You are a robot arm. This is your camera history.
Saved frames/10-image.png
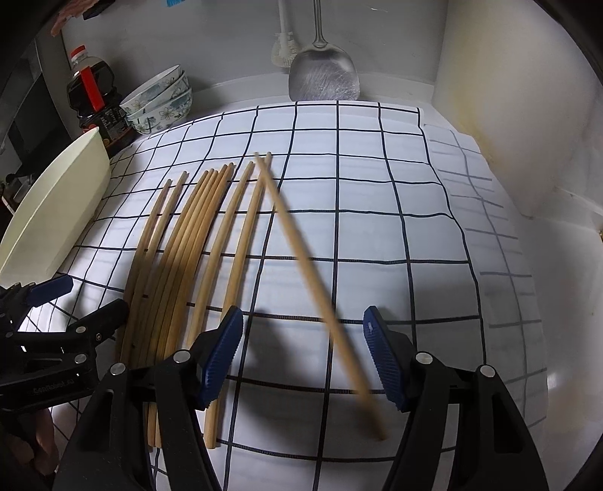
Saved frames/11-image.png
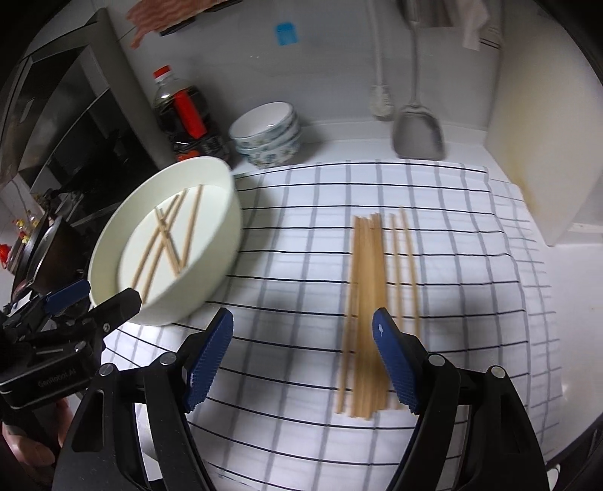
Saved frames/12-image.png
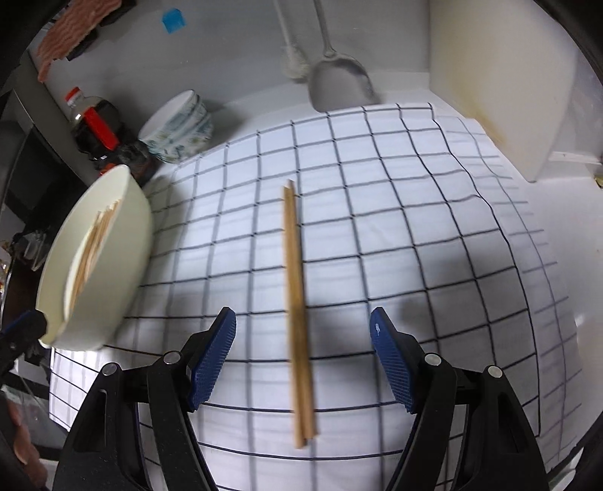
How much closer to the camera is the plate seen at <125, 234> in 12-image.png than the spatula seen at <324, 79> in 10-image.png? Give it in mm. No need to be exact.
37mm
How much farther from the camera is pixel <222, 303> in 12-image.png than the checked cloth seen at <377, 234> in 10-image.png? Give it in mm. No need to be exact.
44mm
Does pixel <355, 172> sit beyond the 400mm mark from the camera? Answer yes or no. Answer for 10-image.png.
no
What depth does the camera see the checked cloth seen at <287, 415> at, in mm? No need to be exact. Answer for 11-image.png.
192mm
